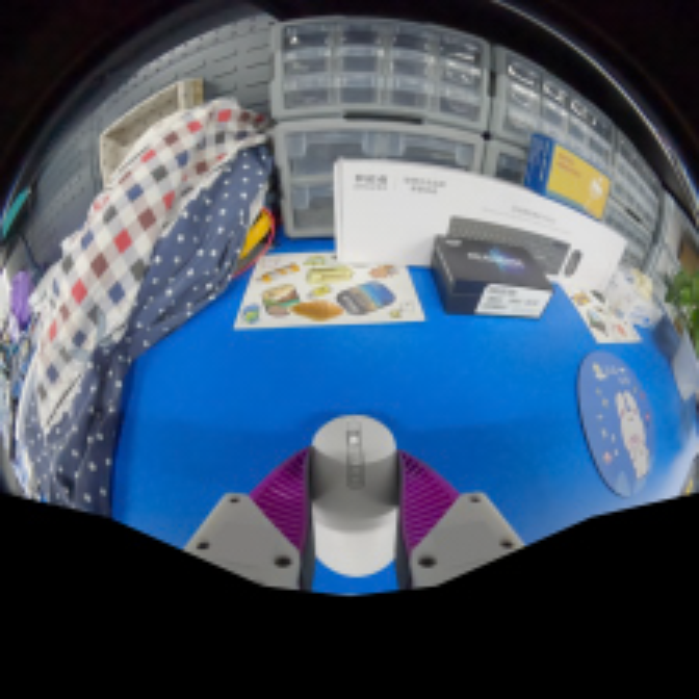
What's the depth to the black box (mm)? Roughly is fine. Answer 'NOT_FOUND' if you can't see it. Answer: 274
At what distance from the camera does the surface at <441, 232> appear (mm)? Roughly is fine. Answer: 308
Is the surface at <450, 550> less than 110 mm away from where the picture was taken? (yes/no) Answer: yes
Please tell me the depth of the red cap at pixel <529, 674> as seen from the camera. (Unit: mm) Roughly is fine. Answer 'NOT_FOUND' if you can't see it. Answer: NOT_FOUND
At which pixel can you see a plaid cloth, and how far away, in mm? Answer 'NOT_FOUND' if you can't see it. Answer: <141, 251>, 209 mm
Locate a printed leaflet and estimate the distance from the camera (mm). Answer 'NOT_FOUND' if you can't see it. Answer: <329, 294>, 313 mm
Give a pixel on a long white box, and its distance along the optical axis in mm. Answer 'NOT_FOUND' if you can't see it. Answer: <438, 204>, 280 mm
